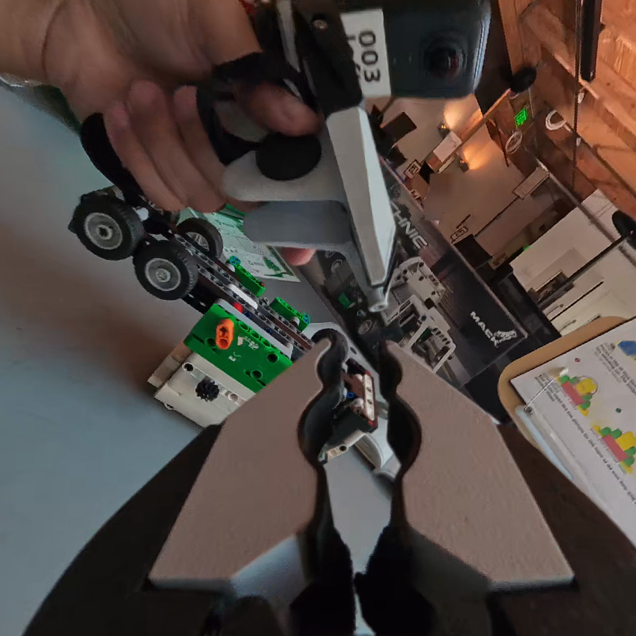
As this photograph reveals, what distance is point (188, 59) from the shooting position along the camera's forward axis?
0.21m

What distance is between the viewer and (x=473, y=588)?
54 millimetres

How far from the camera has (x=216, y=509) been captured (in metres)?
0.07

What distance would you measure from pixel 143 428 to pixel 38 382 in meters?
0.06

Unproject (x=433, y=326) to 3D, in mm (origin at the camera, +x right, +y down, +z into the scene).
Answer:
(164, 21, 559)

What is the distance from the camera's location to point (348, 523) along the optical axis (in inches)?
12.47

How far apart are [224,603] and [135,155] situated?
0.648 ft

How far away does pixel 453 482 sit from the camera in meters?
0.07

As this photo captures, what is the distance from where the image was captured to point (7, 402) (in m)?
0.22

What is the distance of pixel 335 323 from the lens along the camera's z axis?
618 mm

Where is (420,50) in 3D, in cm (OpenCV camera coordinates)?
(5.7, -13.3, 23.9)

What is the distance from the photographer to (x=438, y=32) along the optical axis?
231 mm

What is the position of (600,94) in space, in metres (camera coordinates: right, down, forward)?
(3.470, -2.584, 5.166)

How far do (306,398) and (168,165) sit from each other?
14.8 cm

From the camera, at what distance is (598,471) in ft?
1.50
